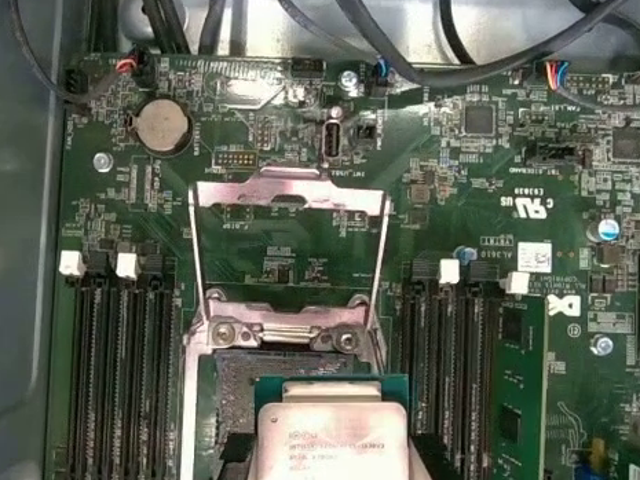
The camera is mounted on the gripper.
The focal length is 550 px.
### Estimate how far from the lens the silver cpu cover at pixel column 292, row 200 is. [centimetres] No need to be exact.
20 cm

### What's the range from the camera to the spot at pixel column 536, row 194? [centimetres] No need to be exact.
21 cm

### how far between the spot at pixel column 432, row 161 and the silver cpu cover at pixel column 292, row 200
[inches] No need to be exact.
2 in

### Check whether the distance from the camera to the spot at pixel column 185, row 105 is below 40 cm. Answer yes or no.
yes

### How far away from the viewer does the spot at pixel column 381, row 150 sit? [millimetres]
214 mm

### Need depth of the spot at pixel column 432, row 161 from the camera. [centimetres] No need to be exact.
21 cm

